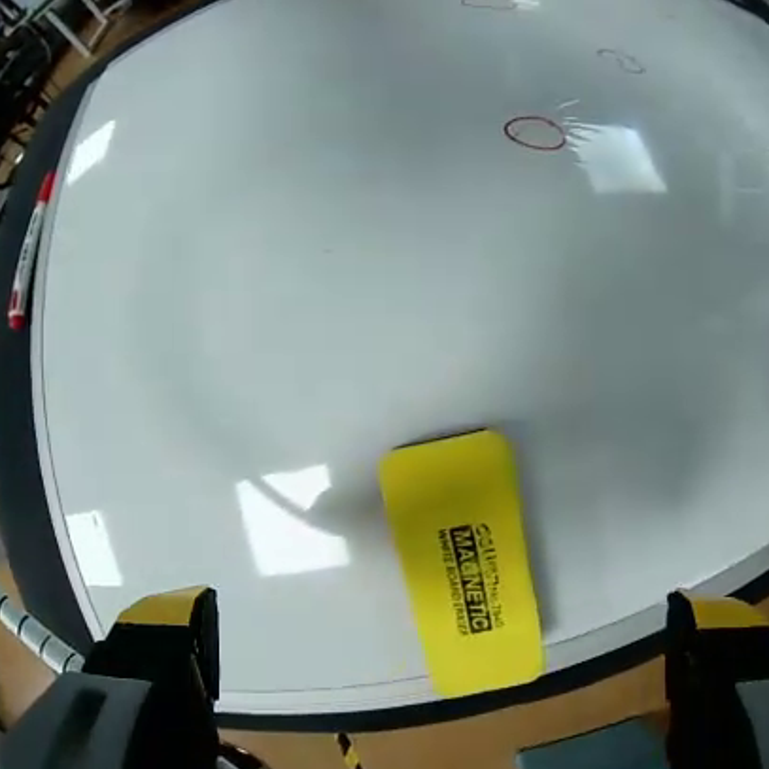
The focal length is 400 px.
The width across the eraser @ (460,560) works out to 4.7 centimetres.
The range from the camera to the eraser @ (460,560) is 14.1 centimetres.
